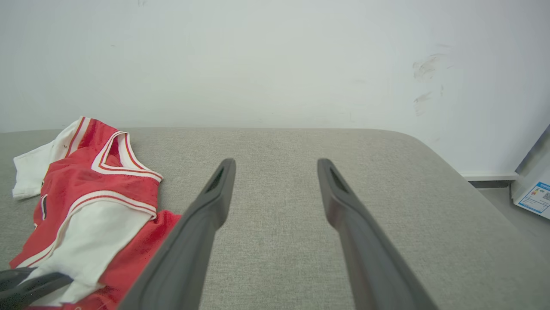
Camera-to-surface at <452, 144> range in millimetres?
702 mm

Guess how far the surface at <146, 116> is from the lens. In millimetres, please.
628 mm

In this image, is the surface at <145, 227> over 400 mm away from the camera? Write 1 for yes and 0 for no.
0

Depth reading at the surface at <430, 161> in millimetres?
389 mm

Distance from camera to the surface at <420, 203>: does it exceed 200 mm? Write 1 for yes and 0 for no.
1

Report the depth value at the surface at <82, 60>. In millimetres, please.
541 mm

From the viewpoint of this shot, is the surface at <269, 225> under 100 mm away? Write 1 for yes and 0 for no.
0

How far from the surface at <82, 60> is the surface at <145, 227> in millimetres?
600 mm

